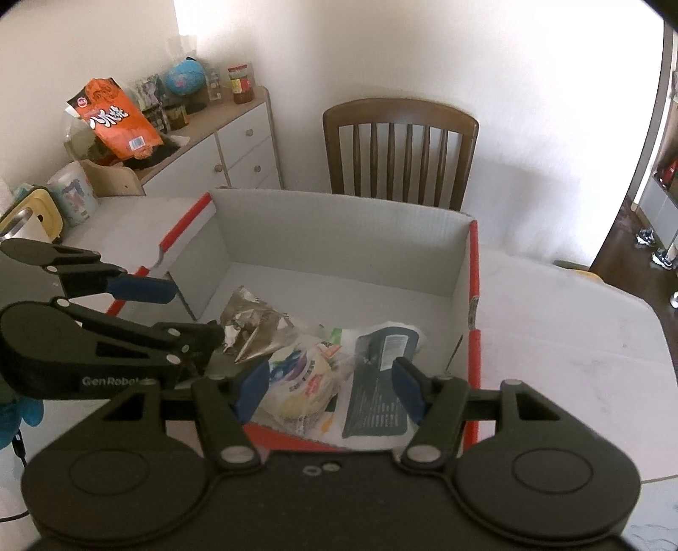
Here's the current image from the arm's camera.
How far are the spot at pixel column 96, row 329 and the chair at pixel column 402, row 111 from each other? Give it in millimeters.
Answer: Around 919 mm.
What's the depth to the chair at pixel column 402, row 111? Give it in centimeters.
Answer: Around 79.1 cm.
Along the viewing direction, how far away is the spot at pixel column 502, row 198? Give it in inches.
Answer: Around 36.9 in.
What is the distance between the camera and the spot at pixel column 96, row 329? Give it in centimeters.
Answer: Around 11.1 cm.
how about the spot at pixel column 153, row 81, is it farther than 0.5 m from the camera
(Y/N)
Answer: Y.
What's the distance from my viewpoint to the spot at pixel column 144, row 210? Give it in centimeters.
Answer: Around 52.3 cm.
